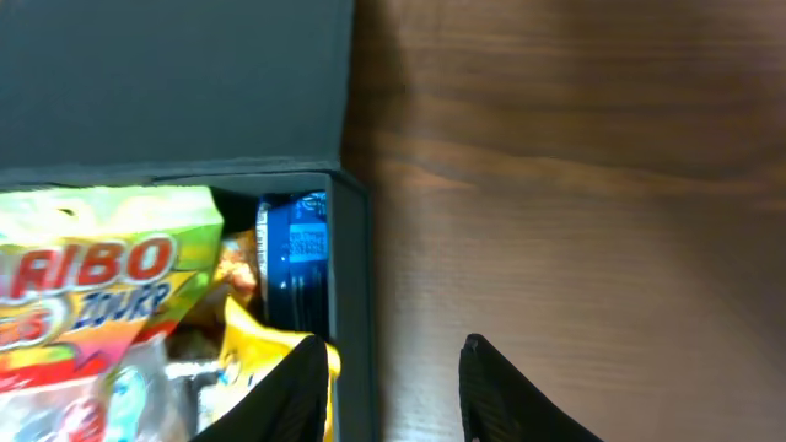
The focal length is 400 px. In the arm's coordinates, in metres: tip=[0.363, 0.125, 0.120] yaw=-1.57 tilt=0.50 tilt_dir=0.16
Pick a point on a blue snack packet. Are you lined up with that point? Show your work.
Blue snack packet: at (292, 249)
Going straight down, the gripper lands at: (409, 297)
Gap right in the image ≈ -0.052 m
Gap up in the image ≈ 0.026 m
Image right, in the arm's axes = (cos(yaw), sin(yaw)) = (cos(-1.57), sin(-1.57)) = (0.001, -1.000)
Image up, in the arm's axes = (-sin(yaw), cos(yaw)) = (1.000, 0.001)
Move = gap right · image right + gap up · image up = -0.052 · (0.001, -1.000) + 0.026 · (1.000, 0.001) = (0.026, 0.052) m
Goal = tip + move = (0.363, 0.125) + (0.026, 0.052) = (0.389, 0.177) m
Length of the move = √(0.026² + 0.052²) = 0.058 m
Lined up (within 0.02 m)? 0.058 ≥ 0.02, so no
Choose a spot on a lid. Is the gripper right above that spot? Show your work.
Lid: at (160, 84)
Going straight down, the gripper lands at: (409, 297)
Gap right in the image ≈ -0.106 m
Gap up in the image ≈ 0.097 m
Image right, in the arm's axes = (cos(yaw), sin(yaw)) = (cos(-1.57), sin(-1.57)) = (0.001, -1.000)
Image up, in the arm's axes = (-sin(yaw), cos(yaw)) = (1.000, 0.001)
Move = gap right · image right + gap up · image up = -0.106 · (0.001, -1.000) + 0.097 · (1.000, 0.001) = (0.097, 0.106) m
Goal = tip + move = (0.363, 0.125) + (0.097, 0.106) = (0.460, 0.231) m
Length of the move = √(0.097² + 0.106²) = 0.144 m
Lined up (within 0.02 m)? 0.144 ≥ 0.02, so no
